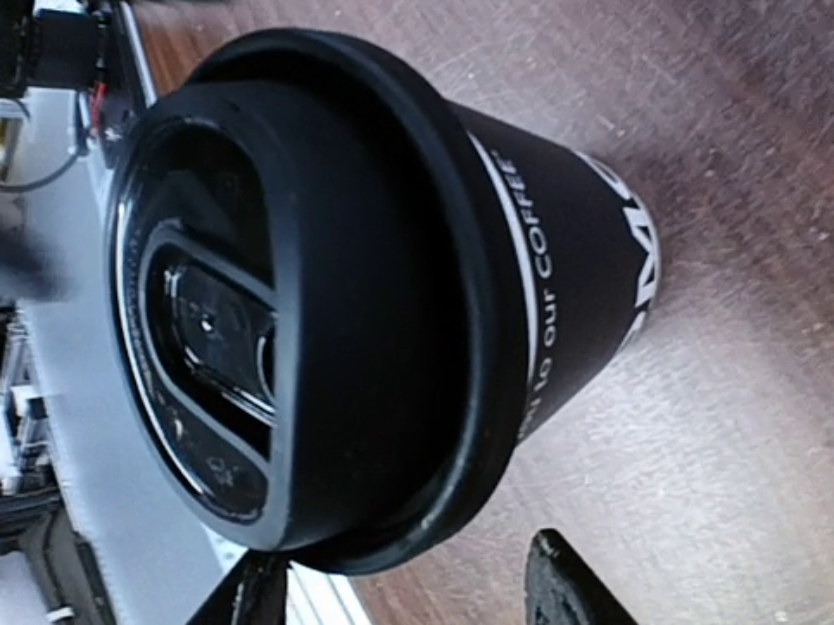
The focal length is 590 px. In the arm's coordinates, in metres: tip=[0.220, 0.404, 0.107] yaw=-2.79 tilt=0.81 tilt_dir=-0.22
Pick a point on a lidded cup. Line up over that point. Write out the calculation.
Lidded cup: at (341, 287)
Going straight down, the gripper lands at: (619, 424)
Offset right in the image ≈ 0.016 m, after correcting for the viewing angle (in raw pixels, the point is left of the landing spot)
Offset up in the image ≈ 0.050 m
Image right, in the arm's axes = (cos(yaw), sin(yaw)) = (cos(-2.79), sin(-2.79)) = (-0.939, -0.344)
Image up, in the arm's axes = (-sin(yaw), cos(yaw)) = (0.344, -0.939)
Move = offset right × image right + offset up × image up = 0.016 × (-0.939, -0.344) + 0.050 × (0.344, -0.939) = (0.002, -0.052) m
Target = tip + move = (0.220, 0.404) + (0.002, -0.052) = (0.222, 0.352) m
Length of the move = √(0.002² + (-0.052)²) = 0.052 m
Lined up already (within 0.02 m)? 0.052 ≥ 0.02, so no
